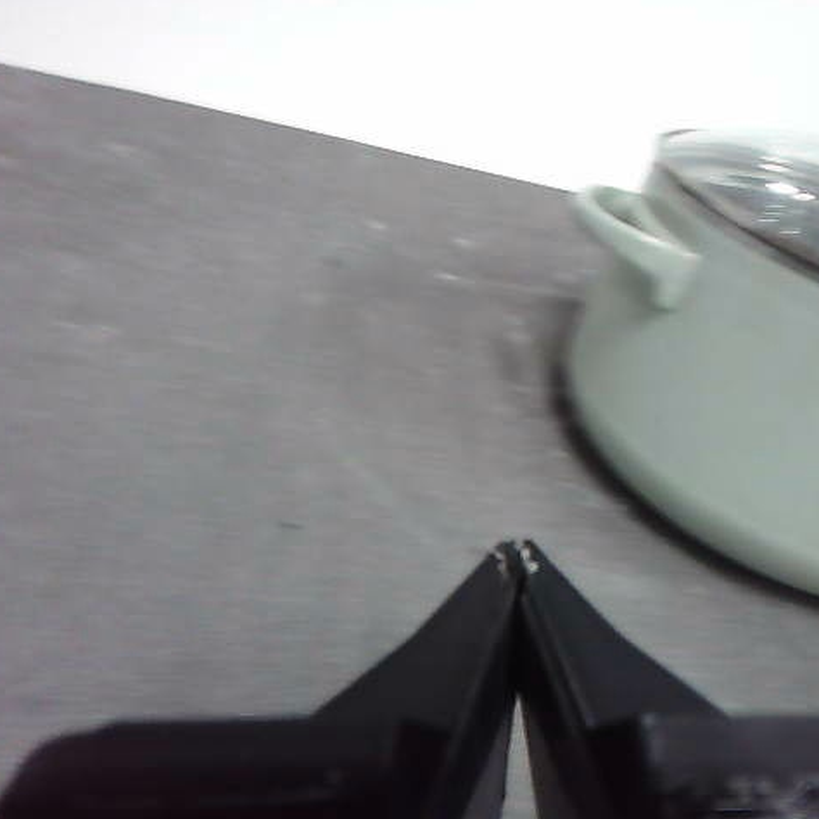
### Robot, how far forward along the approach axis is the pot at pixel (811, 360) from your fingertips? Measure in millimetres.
155

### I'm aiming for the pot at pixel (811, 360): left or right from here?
right

